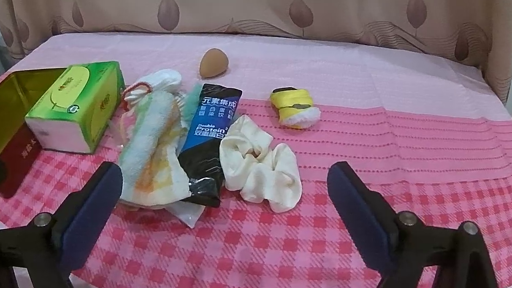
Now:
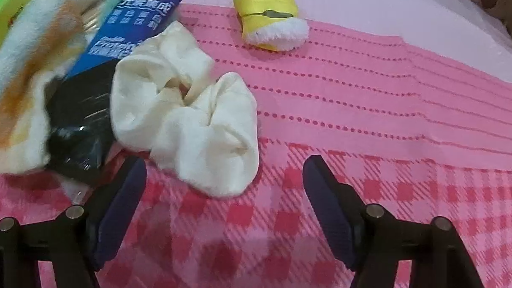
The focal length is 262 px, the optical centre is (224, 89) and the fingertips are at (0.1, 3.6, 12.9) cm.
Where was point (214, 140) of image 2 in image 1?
[279, 179]
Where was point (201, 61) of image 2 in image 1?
[266, 138]
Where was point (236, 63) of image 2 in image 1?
[277, 138]
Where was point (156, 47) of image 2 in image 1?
[239, 131]
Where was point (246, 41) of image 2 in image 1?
[281, 124]
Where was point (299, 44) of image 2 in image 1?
[315, 122]
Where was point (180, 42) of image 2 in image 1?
[251, 127]
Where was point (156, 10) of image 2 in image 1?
[228, 107]
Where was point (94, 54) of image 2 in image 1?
[198, 135]
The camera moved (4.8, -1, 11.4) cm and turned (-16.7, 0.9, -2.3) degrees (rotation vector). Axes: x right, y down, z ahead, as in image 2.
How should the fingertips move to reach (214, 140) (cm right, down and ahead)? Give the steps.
Same point in image 1: (279, 179)
Lens distortion: too large to triangulate
Depth by eye ~ 12.1 cm
Right of the camera = (x - centre x) * depth / focal length = (214 - 224) * 12.1 / 262 = -0.5 cm
Down from the camera = (y - centre y) * depth / focal length = (140 - 89) * 12.1 / 262 = 2.4 cm
From the fingertips = (right, down, depth) - fingertips = (-0.5, 2.4, 12.1) - (0.1, 3.6, 12.9) = (-0.6, -1.2, -0.8) cm
Would the fingertips close on that exact spot? maybe
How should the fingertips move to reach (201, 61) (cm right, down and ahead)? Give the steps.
Same point in image 1: (266, 138)
Lens distortion: small
Without the rotation = (266, 138) rotated by (16.7, -0.9, 2.3) degrees = (261, 63)
Parallax in x = 261 - 201 = 60 px
Pixels from centre = 261 - 224 = 37 px
Depth = (focal length * move right - pixels from centre * move ahead) / parallax = (262 * 4.8 - 37 * 11.4) / 60 = (1257.6 - 421.8) / 60 = 835.8 / 60 = 13.9 cm
Right of the camera = (x - centre x) * depth / focal length = (201 - 224) * 13.9 / 262 = -1.2 cm
Down from the camera = (y - centre y) * depth / focal length = (61 - 89) * 13.9 / 262 = -1.5 cm
From the fingertips = (right, down, depth) - fingertips = (-1.2, -1.5, 13.9) - (0.1, 3.6, 12.9) = (-1.3, -5.1, 1.0) cm
Would the fingertips close on that exact spot? no
